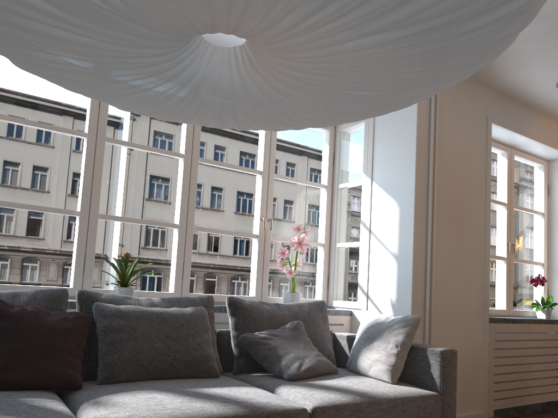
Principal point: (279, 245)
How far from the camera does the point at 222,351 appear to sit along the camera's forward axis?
305cm

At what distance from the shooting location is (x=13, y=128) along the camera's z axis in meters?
52.0

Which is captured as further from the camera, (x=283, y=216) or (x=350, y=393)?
(x=283, y=216)

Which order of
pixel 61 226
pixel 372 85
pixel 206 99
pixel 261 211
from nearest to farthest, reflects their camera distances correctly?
pixel 372 85
pixel 206 99
pixel 261 211
pixel 61 226

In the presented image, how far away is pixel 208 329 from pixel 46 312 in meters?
0.86

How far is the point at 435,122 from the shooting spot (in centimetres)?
373

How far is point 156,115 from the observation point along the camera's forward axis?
5.02 ft

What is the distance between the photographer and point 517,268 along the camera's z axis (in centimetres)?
4792

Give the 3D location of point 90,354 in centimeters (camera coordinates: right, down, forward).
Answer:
(-97, 56, 248)

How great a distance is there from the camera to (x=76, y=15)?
0.95m

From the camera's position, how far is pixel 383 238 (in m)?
3.81

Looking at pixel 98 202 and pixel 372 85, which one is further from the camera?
pixel 98 202

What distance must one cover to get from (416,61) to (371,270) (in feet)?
9.49

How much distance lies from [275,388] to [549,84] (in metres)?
3.44

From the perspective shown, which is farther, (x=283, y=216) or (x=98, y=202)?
(x=283, y=216)

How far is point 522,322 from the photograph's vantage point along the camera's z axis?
4297mm

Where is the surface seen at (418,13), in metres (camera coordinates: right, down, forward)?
(0.26, -0.44, 0.90)

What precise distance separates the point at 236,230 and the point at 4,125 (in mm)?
27298

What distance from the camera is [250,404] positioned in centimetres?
217

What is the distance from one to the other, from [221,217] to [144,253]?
9.20 m

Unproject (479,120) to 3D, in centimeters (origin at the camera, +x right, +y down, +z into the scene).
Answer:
(170, -106, 409)

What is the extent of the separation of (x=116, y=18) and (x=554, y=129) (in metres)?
4.98

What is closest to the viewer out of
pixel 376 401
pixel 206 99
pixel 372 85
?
pixel 372 85
